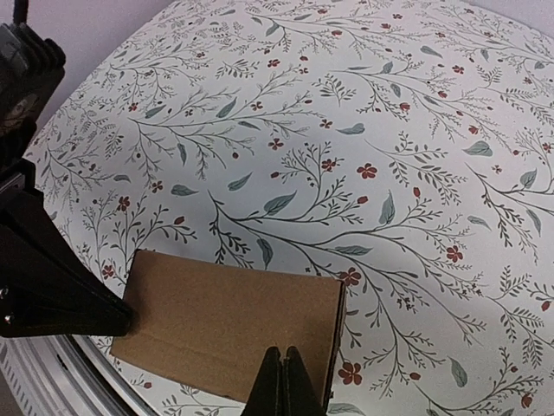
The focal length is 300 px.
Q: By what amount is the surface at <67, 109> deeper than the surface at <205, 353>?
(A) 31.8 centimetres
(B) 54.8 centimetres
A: (A)
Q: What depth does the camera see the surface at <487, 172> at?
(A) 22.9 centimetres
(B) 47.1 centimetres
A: (A)
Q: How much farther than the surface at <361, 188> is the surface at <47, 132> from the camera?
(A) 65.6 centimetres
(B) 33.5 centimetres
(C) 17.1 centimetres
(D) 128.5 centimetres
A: (C)
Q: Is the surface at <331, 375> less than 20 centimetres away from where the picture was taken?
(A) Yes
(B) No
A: (A)
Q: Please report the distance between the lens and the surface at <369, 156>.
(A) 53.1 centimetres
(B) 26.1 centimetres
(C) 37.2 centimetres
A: (B)
